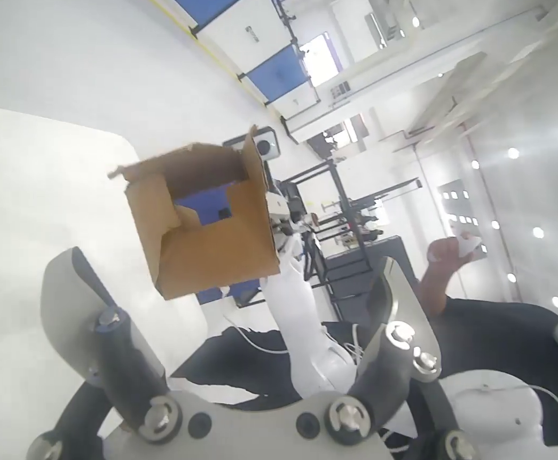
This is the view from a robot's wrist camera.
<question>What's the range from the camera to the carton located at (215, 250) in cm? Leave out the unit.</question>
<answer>15.8</answer>
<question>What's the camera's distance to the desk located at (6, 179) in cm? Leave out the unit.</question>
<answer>36.7</answer>
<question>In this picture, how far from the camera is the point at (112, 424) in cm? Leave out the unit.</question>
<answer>37.1</answer>
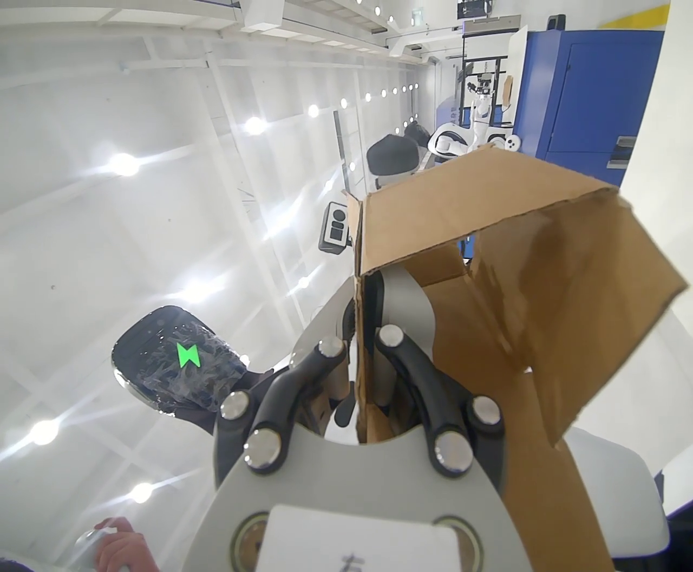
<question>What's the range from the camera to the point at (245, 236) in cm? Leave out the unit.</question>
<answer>384.8</answer>
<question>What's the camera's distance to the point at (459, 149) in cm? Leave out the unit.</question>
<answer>199.7</answer>
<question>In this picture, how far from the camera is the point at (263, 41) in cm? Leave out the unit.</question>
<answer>382.8</answer>
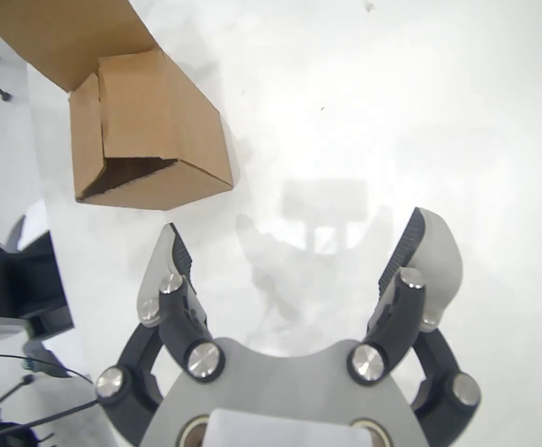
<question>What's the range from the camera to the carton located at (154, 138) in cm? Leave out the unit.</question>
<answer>12.5</answer>
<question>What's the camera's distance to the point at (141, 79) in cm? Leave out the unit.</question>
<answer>12.8</answer>
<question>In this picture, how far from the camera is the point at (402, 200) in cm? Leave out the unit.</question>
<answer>16.4</answer>
